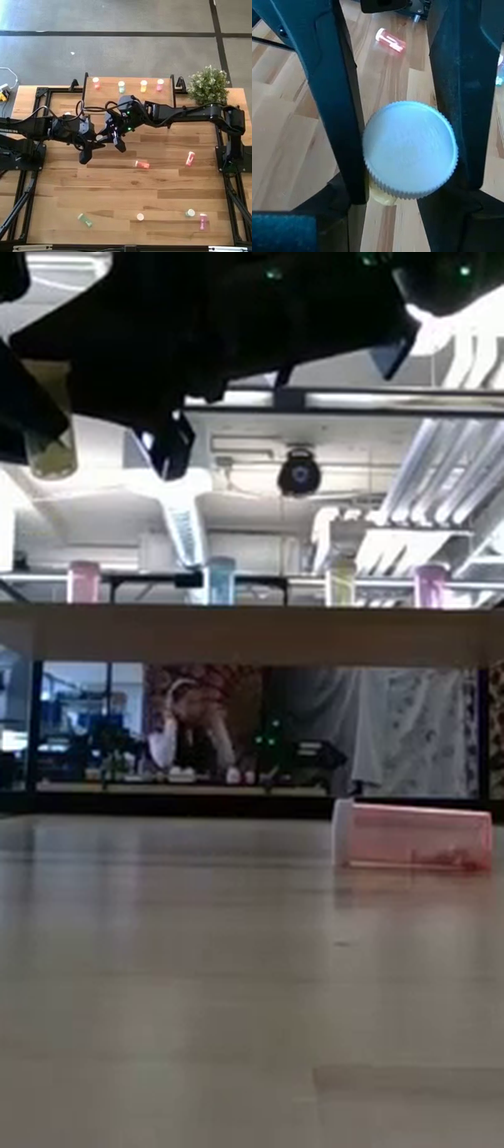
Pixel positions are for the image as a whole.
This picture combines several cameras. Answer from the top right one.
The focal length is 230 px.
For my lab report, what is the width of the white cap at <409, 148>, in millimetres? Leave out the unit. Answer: 28
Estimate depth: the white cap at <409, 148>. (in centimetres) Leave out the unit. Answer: 6.8
